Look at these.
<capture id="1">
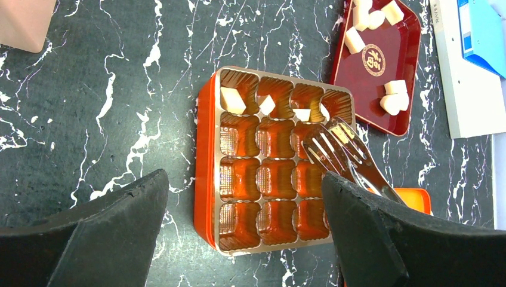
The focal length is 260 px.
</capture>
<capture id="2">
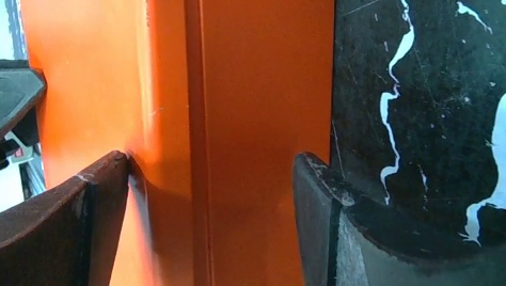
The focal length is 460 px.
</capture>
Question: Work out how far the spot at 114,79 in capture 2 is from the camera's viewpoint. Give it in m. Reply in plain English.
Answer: The depth of the spot at 114,79 in capture 2 is 0.14 meters.

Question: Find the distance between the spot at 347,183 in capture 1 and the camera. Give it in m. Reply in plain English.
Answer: Along the camera's viewing axis, the spot at 347,183 in capture 1 is 0.12 meters out.

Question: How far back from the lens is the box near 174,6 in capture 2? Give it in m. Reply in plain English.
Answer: The box near 174,6 in capture 2 lies at roughly 0.12 meters from the camera.

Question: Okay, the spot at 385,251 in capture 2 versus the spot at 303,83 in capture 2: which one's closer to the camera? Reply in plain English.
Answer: In the depth comparison of the spot at 385,251 in capture 2 and the spot at 303,83 in capture 2, the closer one is the spot at 385,251 in capture 2.

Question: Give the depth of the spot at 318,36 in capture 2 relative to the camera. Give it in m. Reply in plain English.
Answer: The scene depth at the spot at 318,36 in capture 2 is 0.15 meters.

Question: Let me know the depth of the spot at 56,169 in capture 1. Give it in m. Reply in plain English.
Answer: The camera is separated from the spot at 56,169 in capture 1 by 0.24 meters.

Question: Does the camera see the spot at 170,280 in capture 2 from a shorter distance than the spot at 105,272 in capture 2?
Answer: No

